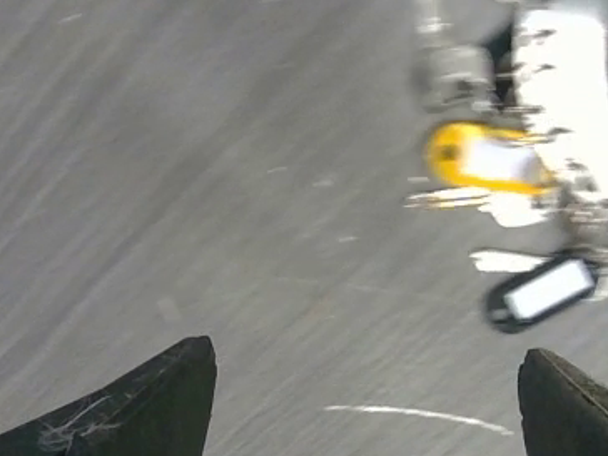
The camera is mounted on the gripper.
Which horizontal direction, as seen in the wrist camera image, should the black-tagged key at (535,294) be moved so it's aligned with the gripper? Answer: left
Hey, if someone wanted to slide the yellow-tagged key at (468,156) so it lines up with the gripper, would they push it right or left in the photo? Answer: left
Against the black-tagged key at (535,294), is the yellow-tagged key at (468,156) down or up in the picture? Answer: up
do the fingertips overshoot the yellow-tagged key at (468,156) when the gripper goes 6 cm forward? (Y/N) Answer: N
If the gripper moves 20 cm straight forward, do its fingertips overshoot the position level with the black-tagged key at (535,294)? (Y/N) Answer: Y
